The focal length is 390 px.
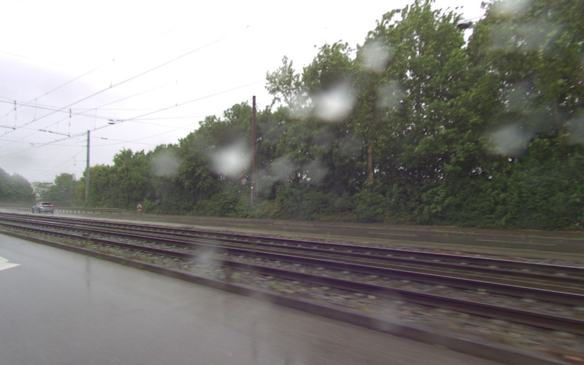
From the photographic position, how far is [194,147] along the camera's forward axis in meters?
42.6

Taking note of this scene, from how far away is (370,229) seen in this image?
24891 millimetres

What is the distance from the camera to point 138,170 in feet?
168

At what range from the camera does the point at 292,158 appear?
32749 millimetres

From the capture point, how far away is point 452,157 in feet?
83.0

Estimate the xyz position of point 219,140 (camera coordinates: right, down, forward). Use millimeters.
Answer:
(-7665, -4277, 41853)

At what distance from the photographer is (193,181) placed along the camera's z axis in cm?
4314

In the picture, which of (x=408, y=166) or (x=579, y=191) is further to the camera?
(x=408, y=166)

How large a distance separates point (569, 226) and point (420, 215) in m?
8.27

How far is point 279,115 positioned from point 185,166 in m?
12.0

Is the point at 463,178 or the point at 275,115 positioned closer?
the point at 463,178

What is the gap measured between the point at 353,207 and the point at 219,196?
16837 millimetres

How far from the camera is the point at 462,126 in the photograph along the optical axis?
26812 millimetres

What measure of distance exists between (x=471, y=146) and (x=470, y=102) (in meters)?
3.23

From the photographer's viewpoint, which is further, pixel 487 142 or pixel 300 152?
pixel 300 152

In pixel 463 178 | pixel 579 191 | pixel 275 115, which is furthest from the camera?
pixel 275 115

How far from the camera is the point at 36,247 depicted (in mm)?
13235

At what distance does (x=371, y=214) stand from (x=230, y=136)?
82.1 feet

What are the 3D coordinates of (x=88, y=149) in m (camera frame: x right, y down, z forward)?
(-31.61, -4.94, 61.84)

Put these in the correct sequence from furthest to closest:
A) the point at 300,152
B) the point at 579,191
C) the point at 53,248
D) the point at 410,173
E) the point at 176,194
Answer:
the point at 176,194 → the point at 300,152 → the point at 410,173 → the point at 579,191 → the point at 53,248

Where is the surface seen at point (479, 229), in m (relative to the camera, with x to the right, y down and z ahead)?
(11.36, 2.76, 23.59)

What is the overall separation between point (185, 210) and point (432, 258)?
1473 inches

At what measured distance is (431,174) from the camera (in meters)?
26.6
